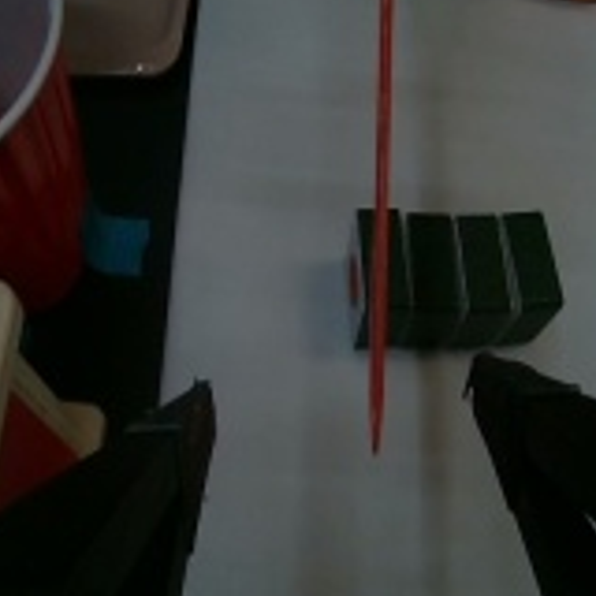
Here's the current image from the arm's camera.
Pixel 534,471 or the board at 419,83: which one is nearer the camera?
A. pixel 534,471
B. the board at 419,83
A. pixel 534,471

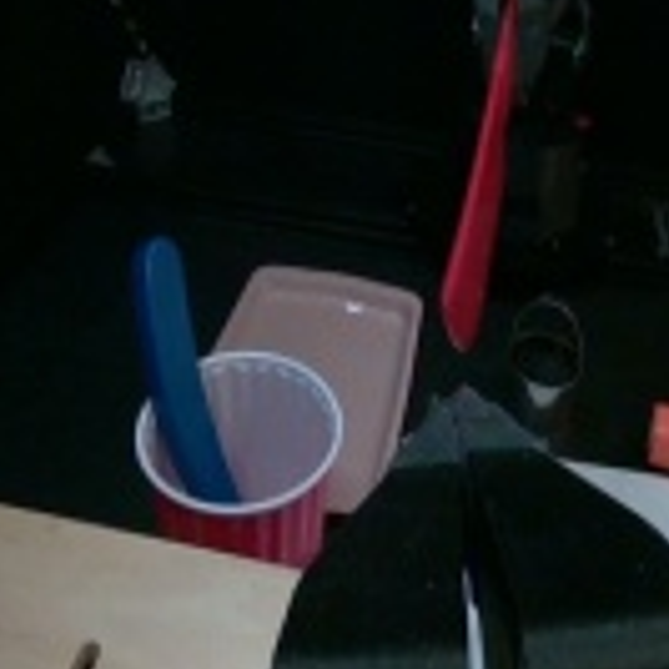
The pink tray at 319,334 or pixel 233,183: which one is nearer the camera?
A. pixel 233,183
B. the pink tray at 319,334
B. the pink tray at 319,334

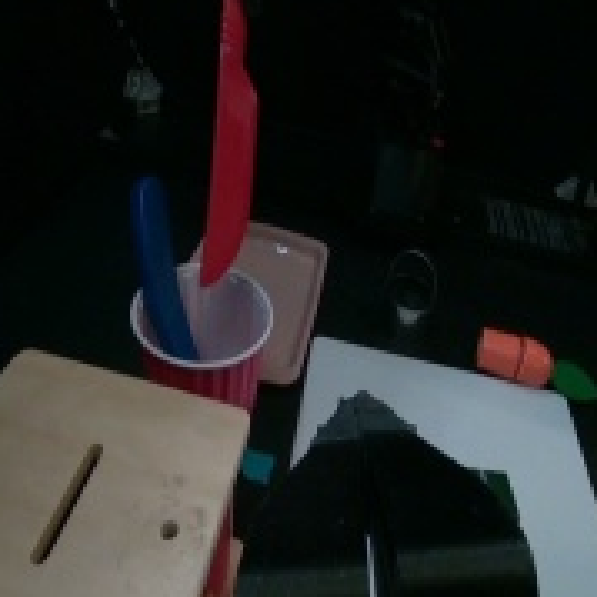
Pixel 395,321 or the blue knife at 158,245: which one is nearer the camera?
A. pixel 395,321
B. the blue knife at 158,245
B. the blue knife at 158,245

